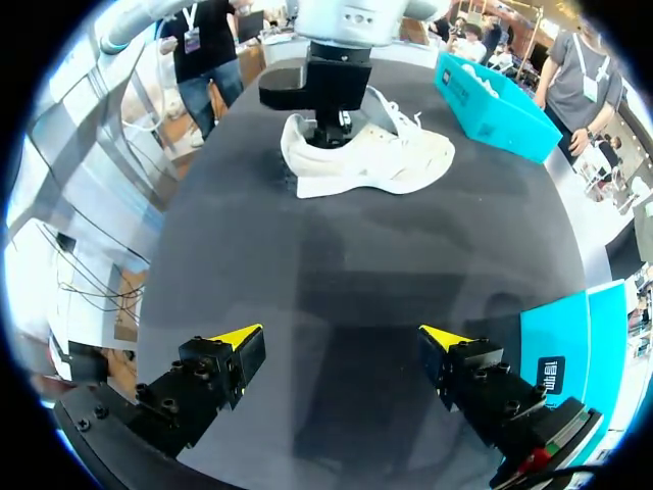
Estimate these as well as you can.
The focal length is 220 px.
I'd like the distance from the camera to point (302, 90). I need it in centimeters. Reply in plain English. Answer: The depth of point (302, 90) is 16.7 cm.
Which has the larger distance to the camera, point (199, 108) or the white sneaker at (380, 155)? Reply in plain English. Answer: In this photo, of point (199, 108) and the white sneaker at (380, 155), the more distant one is point (199, 108).
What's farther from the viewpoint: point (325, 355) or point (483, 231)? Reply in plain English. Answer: Of point (325, 355) and point (483, 231), the more distant from the viewpoint is point (483, 231).
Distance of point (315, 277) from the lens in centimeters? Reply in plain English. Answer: In this image, the depth of point (315, 277) is roughly 27.7 cm.
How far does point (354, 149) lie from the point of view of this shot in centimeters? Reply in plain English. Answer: Seen from the camera, point (354, 149) lies at a depth of 26.0 cm.
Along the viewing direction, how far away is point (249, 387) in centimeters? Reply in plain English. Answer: Point (249, 387) sits 21.8 cm from the camera.
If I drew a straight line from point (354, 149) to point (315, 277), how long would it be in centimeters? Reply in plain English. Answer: In the real scene, point (354, 149) and point (315, 277) are separated by 17.5 cm, point to point.
